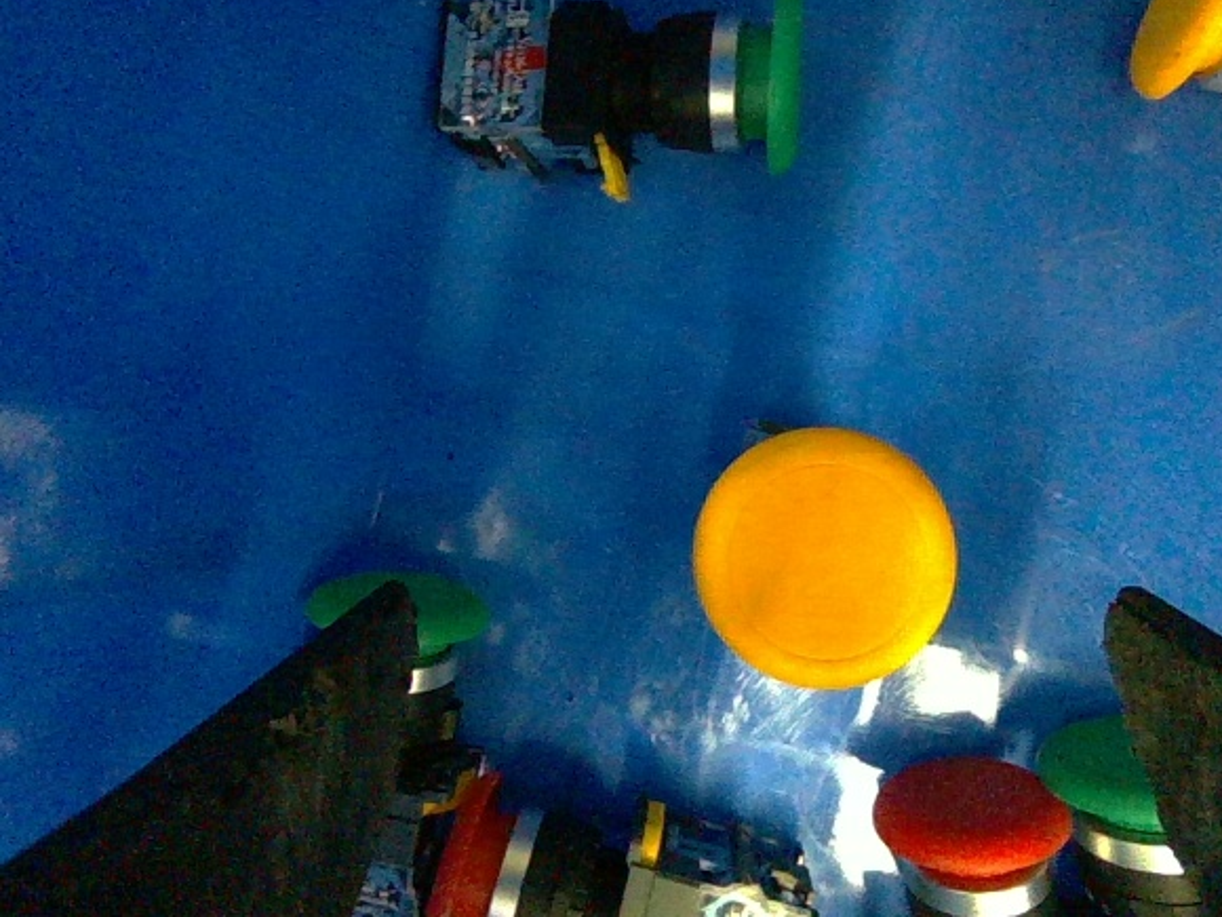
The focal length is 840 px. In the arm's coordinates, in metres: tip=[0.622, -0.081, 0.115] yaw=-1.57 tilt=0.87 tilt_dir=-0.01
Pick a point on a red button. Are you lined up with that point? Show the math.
Red button: at (974, 816)
Going straight down, the gripper lands at: (731, 614)
Offset right in the picture: about 0.051 m
Offset up in the picture: about -0.030 m
Picture right, in the arm's axes = (cos(yaw), sin(yaw)) = (cos(-1.57), sin(-1.57)) = (0.001, -1.000)
Picture up, in the arm's axes = (-sin(yaw), cos(yaw)) = (1.000, 0.001)
Move = offset right * picture right + offset up * picture up = 0.051 * (0.001, -1.000) + (-0.030) * (1.000, 0.001) = (-0.030, -0.051) m
Target = tip + move = (0.622, -0.081) + (-0.030, -0.051) = (0.592, -0.132) m
Length of the move = sqrt((-0.030)^2 + (-0.051)^2) = 0.059 m
Lined up (within 0.02 m)? 0.059 >= 0.02, so no
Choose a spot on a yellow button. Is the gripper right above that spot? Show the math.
Yellow button: at (822, 559)
Going straight down, the gripper lands at: (731, 614)
Offset right in the picture: about 0.012 m
Offset up in the picture: about 0.007 m
Picture right, in the arm's axes = (cos(yaw), sin(yaw)) = (cos(-1.57), sin(-1.57)) = (0.001, -1.000)
Picture up, in the arm's axes = (-sin(yaw), cos(yaw)) = (1.000, 0.001)
Move = offset right * picture right + offset up * picture up = 0.012 * (0.001, -1.000) + 0.007 * (1.000, 0.001) = (0.007, -0.012) m
Target = tip + move = (0.622, -0.081) + (0.007, -0.012) = (0.629, -0.093) m
Length of the move = sqrt(0.007^2 + (-0.012)^2) = 0.014 m
Lined up (within 0.02 m)? 0.014 < 0.02, so yes
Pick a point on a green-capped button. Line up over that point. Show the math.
Green-capped button: at (633, 76)
Going straight down, the gripper lands at: (731, 614)
Offset right in the picture: about -0.018 m
Offset up in the picture: about 0.104 m
Picture right, in the arm's axes = (cos(yaw), sin(yaw)) = (cos(-1.57), sin(-1.57)) = (0.001, -1.000)
Picture up, in the arm's axes = (-sin(yaw), cos(yaw)) = (1.000, 0.001)
Move = offset right * picture right + offset up * picture up = -0.018 * (0.001, -1.000) + 0.104 * (1.000, 0.001) = (0.104, 0.018) m
Target = tip + move = (0.622, -0.081) + (0.104, 0.018) = (0.726, -0.063) m
Length of the move = sqrt(0.104^2 + 0.018^2) = 0.106 m
Lined up before the move (within 0.02 m)? 0.106 >= 0.02, so no
